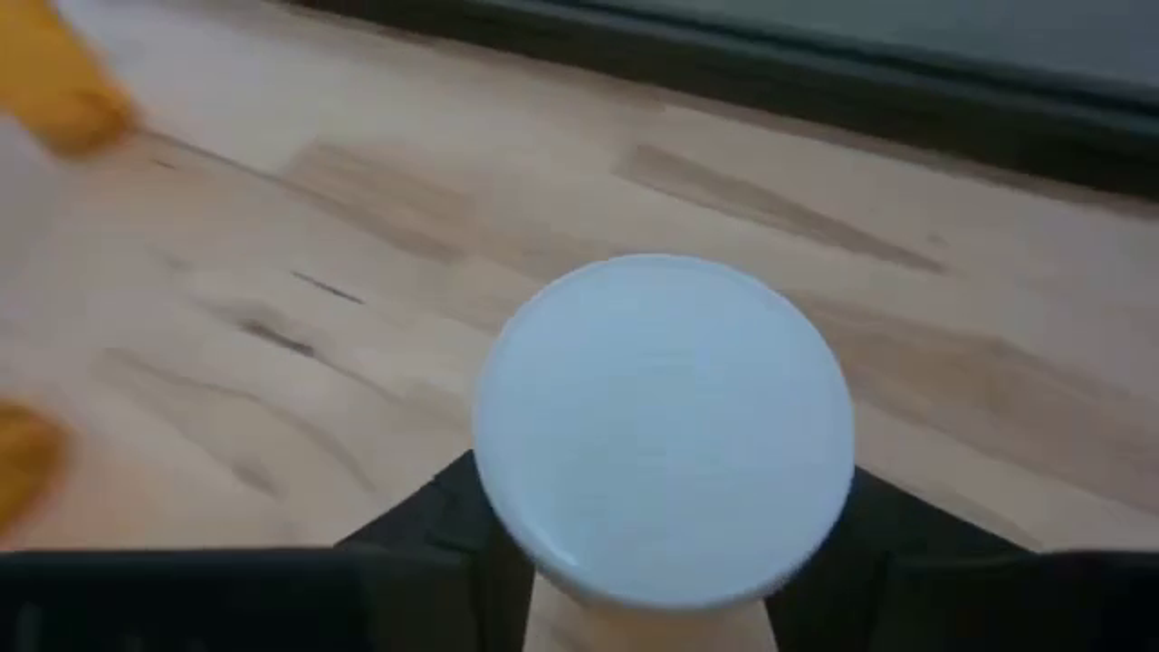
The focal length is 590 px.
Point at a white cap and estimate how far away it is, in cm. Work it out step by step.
Position in the image: (665, 410)
Opposite edges: (475, 431), (852, 431)
Apparent size = 852 - 475 = 377 px
True size ≈ 4.5 cm
Depth = focal length · true size / apparent size = 590 · 4.5 / 377 = 7.0 cm
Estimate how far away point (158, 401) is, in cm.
16.9
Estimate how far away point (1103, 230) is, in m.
0.16
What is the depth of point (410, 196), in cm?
20.3
